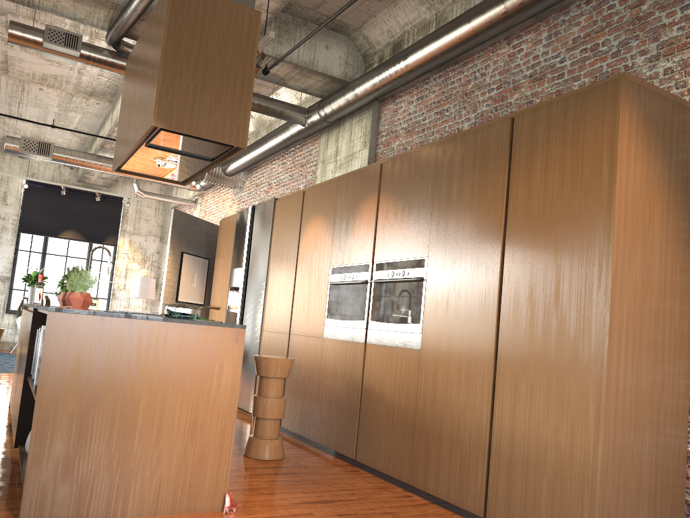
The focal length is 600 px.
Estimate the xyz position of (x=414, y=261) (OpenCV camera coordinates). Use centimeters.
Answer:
(62, -15, 529)

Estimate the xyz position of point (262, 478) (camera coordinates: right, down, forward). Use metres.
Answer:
(-0.69, 1.67, 4.99)

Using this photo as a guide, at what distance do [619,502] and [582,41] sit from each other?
12.3 ft

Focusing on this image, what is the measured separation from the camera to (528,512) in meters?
3.87

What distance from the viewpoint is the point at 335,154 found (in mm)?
8666

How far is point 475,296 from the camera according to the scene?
4559 millimetres

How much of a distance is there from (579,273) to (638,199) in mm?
580

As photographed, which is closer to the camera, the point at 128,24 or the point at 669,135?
the point at 669,135

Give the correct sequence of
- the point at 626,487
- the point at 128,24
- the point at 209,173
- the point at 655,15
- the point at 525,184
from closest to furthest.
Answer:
1. the point at 626,487
2. the point at 525,184
3. the point at 655,15
4. the point at 128,24
5. the point at 209,173

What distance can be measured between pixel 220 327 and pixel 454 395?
1872mm

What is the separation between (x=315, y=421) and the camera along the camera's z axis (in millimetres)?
6508

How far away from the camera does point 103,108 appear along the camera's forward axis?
39.2 feet

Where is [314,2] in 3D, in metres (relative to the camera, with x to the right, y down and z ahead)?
(-0.38, -3.39, 7.35)

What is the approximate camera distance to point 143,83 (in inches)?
176

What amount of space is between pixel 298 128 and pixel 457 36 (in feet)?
11.8

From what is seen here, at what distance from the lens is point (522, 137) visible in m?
4.34

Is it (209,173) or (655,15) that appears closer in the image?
(655,15)

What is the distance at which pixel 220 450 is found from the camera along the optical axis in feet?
13.2

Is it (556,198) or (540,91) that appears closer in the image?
(556,198)

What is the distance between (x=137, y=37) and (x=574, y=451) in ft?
22.4

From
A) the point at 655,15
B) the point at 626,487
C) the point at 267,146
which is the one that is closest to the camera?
the point at 626,487

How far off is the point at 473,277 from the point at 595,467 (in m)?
1.64

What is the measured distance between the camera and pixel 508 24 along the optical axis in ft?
17.9
